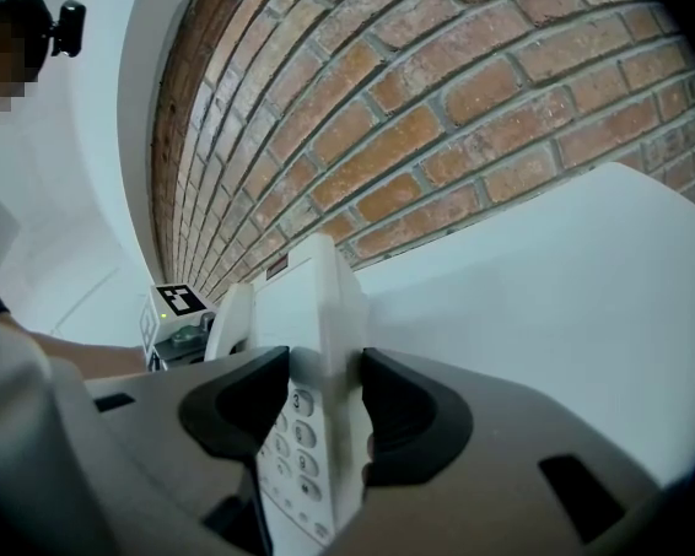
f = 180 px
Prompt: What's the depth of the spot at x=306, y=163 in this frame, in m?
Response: 0.272 m

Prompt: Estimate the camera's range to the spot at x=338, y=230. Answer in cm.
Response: 34.1 cm

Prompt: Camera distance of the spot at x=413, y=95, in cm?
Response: 16.2 cm

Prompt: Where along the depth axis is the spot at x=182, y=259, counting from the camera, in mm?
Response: 824 mm

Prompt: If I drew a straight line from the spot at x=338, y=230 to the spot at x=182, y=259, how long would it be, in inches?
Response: 40.8 in

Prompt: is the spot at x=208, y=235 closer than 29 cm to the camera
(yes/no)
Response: no

